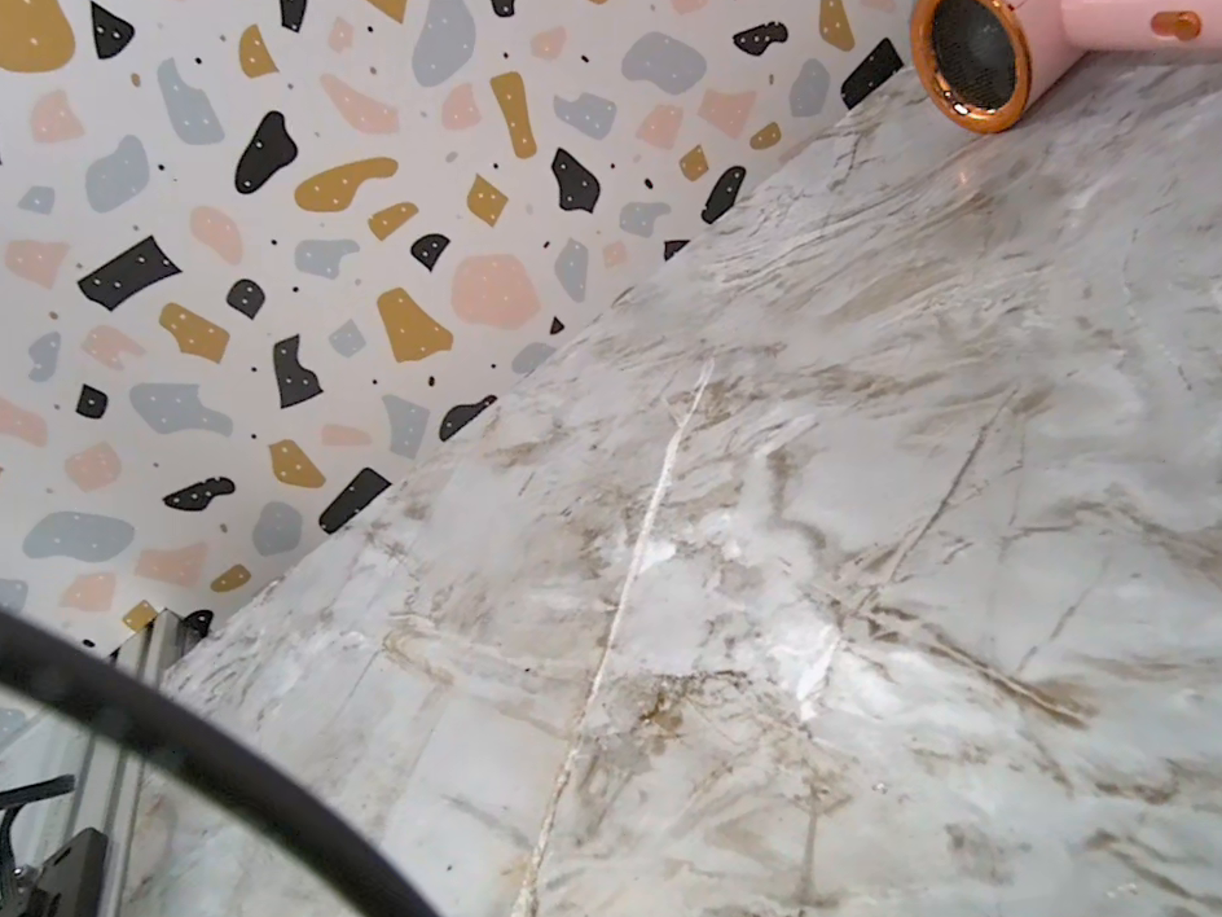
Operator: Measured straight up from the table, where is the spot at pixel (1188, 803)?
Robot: around 0.0 cm
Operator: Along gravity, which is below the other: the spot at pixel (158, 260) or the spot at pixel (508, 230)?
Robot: the spot at pixel (508, 230)
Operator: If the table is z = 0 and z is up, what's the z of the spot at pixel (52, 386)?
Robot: around 14.4 cm
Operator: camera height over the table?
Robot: around 19.6 cm
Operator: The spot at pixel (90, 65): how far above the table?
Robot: around 25.3 cm
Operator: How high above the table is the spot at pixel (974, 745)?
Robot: around 0.0 cm
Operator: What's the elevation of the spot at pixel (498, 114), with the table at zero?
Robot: around 11.2 cm
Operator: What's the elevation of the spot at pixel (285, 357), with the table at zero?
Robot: around 7.8 cm
